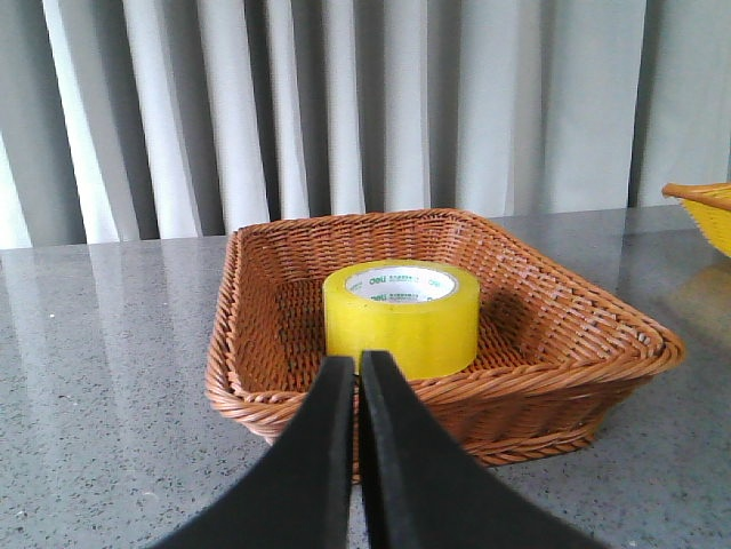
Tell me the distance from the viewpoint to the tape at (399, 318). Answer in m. 0.350
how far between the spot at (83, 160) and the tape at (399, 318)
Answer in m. 0.556
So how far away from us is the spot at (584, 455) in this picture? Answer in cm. 30.7
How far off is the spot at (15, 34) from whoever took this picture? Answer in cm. 68.6
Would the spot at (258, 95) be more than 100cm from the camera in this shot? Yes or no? no
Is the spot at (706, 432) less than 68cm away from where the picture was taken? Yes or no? yes
